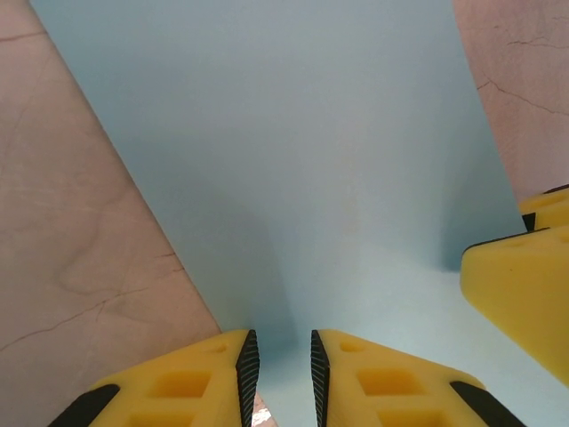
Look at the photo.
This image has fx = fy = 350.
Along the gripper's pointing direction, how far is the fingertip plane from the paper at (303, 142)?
Around 20 mm forward.

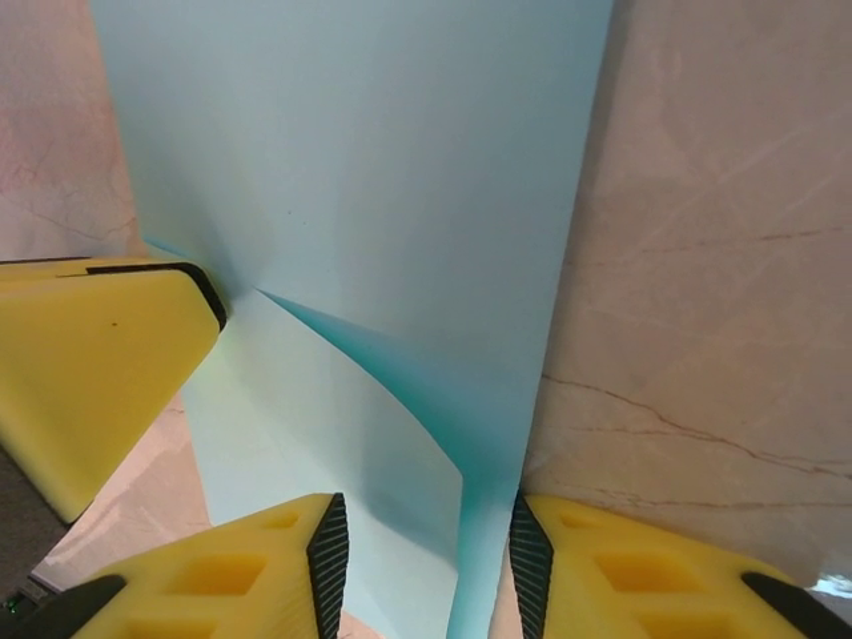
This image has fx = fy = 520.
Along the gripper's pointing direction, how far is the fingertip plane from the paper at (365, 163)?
Around 13 mm forward.

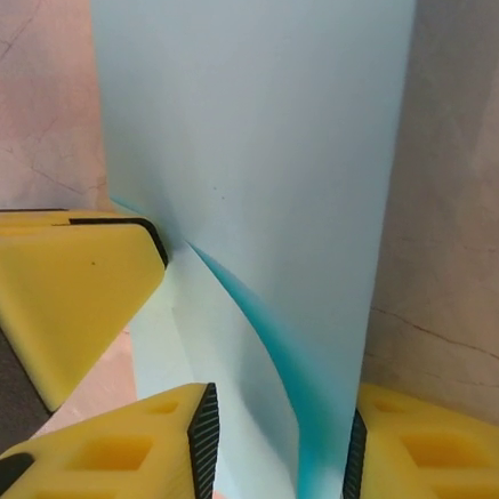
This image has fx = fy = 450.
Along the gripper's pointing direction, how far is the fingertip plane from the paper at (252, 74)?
Around 21 mm forward.

